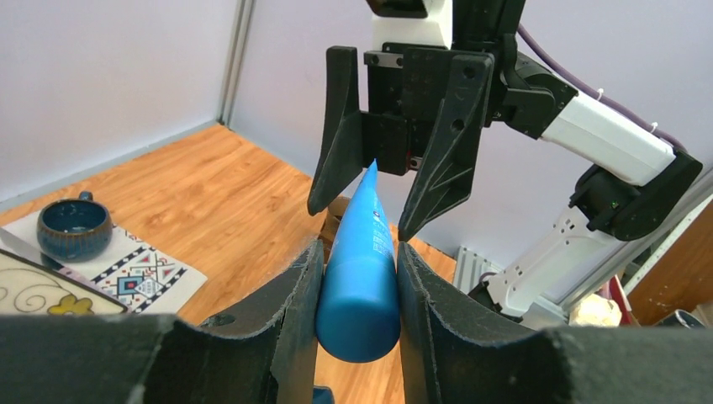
What's the distance to point (685, 281) from the camera position? No need to be exact. Don't use digits.
One hundred ninety-eight centimetres

Is point (387, 50) farther from the camera than point (646, 173)?
No

Please determine how far apart point (497, 267) and point (685, 281) are. No need to be exact. Don't use digits.
One hundred seventy-nine centimetres

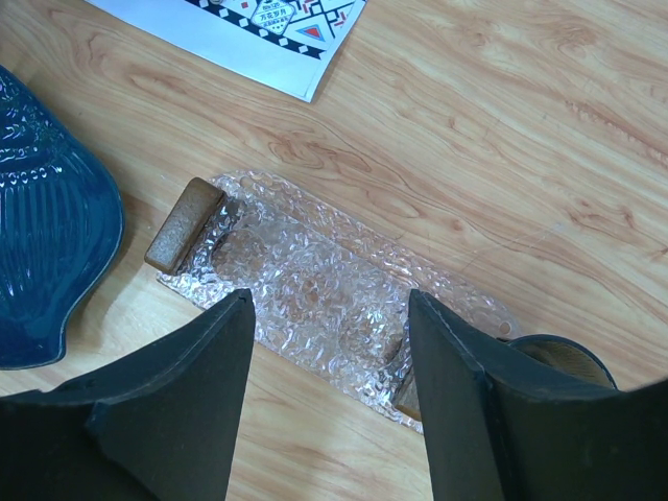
What's the distance to point (329, 338) from the camera position? No need to be exact. Don't use digits.
Thirty-four centimetres

Is point (30, 246) farther from the camera than point (450, 458)?
Yes

Please determine how far apart point (71, 136) and point (30, 246) are. No need to be exact. Don't use digits.
Eight centimetres

